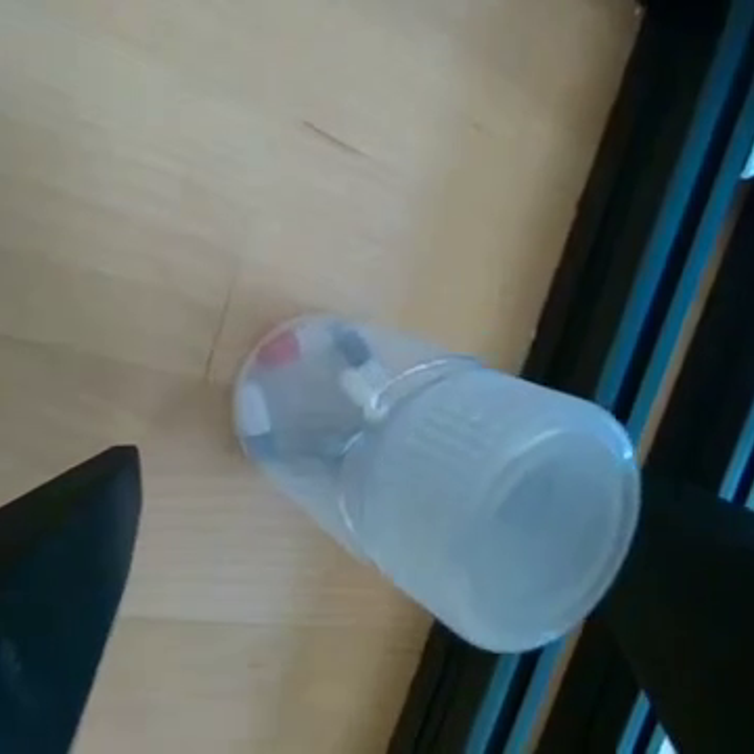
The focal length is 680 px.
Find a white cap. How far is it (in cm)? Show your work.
Position in the image: (449, 493)
Edge pixels: (370, 442), (618, 566)
Span in the image = √((618 - 370)² + (566 - 442)²) = 277 px
Actual span ≈ 3.5 cm
Distance from the camera = focal length · actual span / span in the image = 680 · 3.5 / 277 = 8.6 cm
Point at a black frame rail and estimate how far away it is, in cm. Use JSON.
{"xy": [658, 275], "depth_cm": 13.9}
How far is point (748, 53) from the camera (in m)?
0.138
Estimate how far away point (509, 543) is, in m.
0.081
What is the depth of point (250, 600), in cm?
13.8
